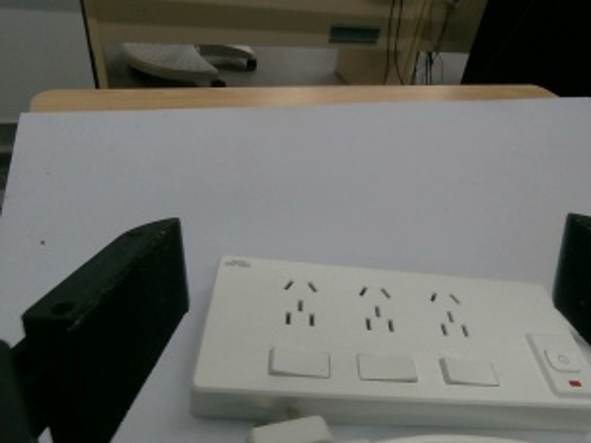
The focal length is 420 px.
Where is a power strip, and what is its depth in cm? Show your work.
Position in the image: (382, 342)
Endpoints: (202, 335), (584, 362)
Apparent span = sqrt((584 - 202)**2 + (362 - 335)**2) = 383 px
Actual span ~ 20.7 cm
Depth = focal length * actual span / apparent span = 420 * 20.7 / 383 = 22.7 cm
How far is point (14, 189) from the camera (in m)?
0.30
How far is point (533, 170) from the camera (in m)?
0.47
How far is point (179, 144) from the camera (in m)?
0.39
